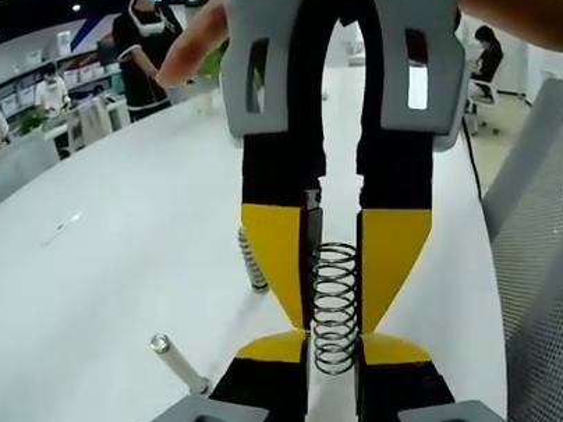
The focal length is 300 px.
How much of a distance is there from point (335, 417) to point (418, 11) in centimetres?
19.3

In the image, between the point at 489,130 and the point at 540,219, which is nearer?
the point at 540,219

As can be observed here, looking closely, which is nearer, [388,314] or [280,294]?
[280,294]

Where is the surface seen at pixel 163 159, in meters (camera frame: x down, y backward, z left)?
(-0.105, -0.590, 0.256)

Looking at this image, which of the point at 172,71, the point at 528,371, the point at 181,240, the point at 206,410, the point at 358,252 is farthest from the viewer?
the point at 181,240

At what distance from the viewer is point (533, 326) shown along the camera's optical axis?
16.4 cm

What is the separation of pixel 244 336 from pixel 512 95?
541.9 cm

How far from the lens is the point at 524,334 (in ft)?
0.561

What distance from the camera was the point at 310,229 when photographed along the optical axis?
0.306 ft

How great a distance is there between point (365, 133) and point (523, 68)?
5266mm

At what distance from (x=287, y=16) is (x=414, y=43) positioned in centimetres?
4.3

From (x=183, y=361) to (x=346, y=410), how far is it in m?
0.095

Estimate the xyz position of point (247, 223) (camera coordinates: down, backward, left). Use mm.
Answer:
(4, -94, 11)

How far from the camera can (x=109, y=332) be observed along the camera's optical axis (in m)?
0.211

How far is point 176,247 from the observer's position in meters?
0.306

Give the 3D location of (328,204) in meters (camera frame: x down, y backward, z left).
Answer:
(-0.008, -0.332, -0.053)

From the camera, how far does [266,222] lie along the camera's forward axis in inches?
3.59

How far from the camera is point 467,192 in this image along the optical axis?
0.301 metres

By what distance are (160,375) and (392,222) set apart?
192 mm

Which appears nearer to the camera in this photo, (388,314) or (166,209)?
(388,314)

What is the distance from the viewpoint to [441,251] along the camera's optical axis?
231mm

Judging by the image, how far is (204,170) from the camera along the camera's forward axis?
0.486 meters

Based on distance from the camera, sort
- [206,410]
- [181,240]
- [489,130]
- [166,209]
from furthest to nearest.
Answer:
1. [489,130]
2. [166,209]
3. [181,240]
4. [206,410]
